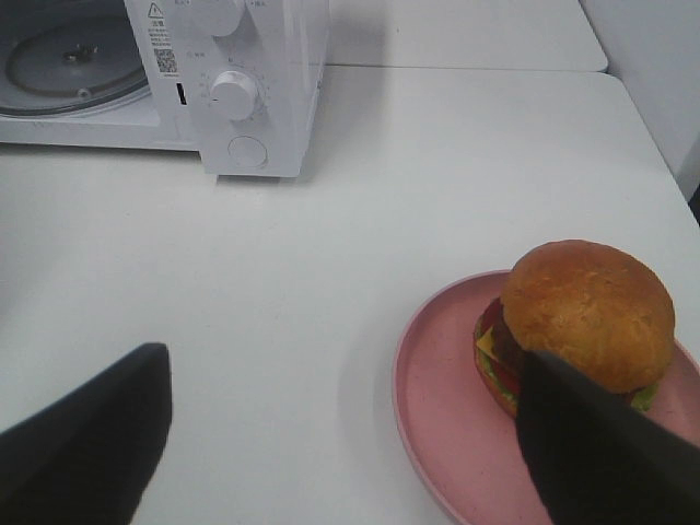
the burger seen at column 585, row 312 to the round pink plate seen at column 438, row 373 straight line	5.1 inches
point column 238, row 254 → point column 178, row 103 length	5.4 inches
camera depth of the round pink plate seen at column 438, row 373	14.5 inches
deeper object, the burger seen at column 585, row 312 vs point column 178, row 103	Point column 178, row 103
point column 308, row 234 depth from viewpoint	19.0 inches
closer to camera (point column 221, row 275 vs point column 533, row 383)	Point column 533, row 383
point column 194, row 319 distance from point column 308, row 234	4.8 inches
point column 194, row 319 depth from viewpoint	16.5 inches
